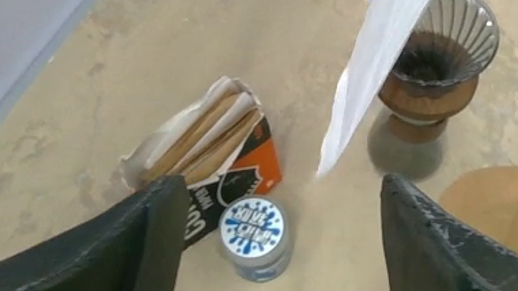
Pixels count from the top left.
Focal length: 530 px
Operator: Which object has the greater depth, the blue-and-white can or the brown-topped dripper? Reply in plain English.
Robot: The blue-and-white can sits farther back.
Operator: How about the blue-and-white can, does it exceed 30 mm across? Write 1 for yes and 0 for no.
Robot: 1
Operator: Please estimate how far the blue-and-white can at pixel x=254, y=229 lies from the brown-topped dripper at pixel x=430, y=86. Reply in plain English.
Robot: Roughly 208 mm in a straight line.
